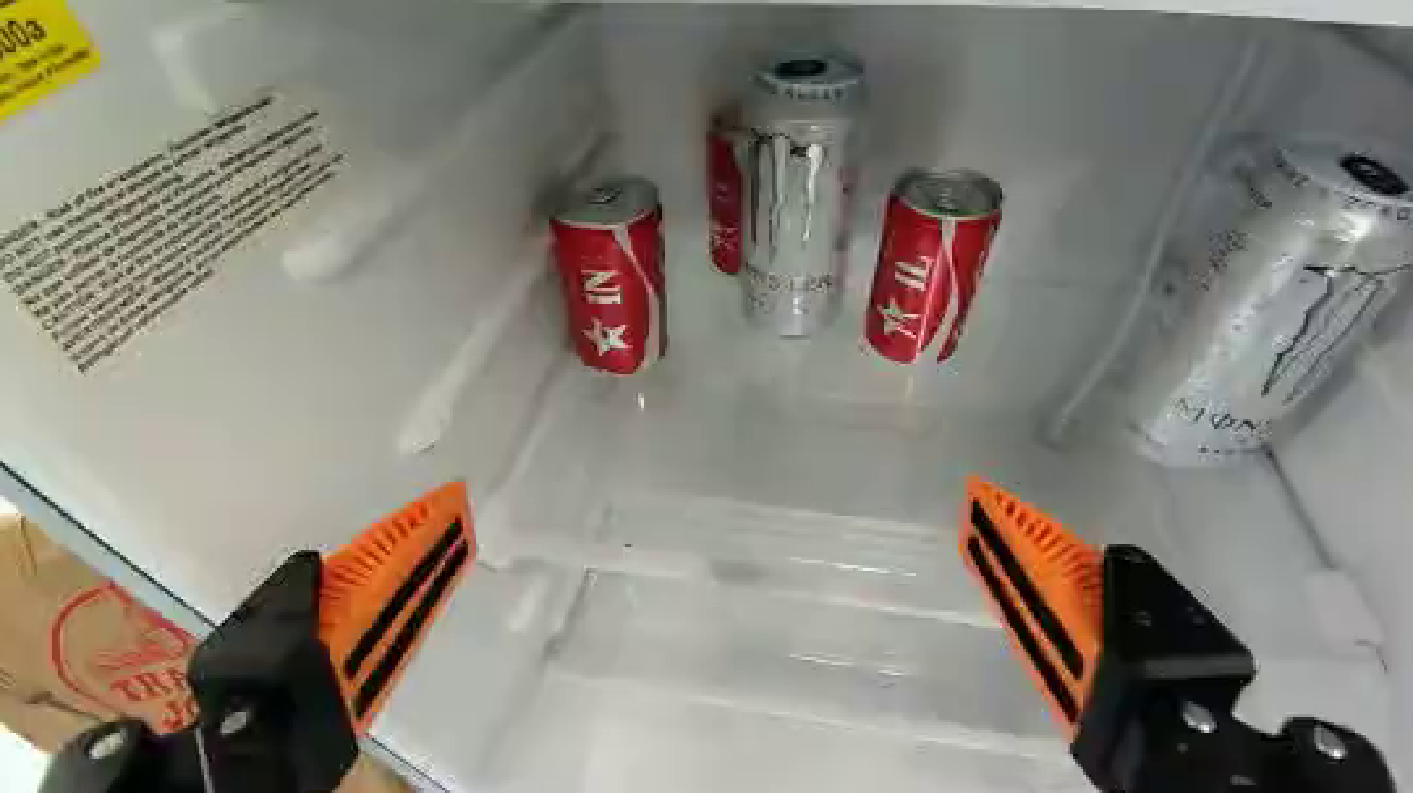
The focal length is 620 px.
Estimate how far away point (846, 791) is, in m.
0.541
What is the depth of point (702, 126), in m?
0.414
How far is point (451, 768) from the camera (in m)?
0.321
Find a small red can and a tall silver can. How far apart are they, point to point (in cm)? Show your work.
Small red can: pixel (723, 126), depth ~ 37.5 cm
Tall silver can: pixel (1327, 223), depth ~ 22.1 cm
Gap in the image plane ~ 23.4 cm
Depth gap = 37.5 - 22.1 = 15.4 cm
Straight-line distance = sqrt(gap in the image plane**2 + depth gap**2) = sqrt(23.4**2 + 15.4**2) = 28.0 cm
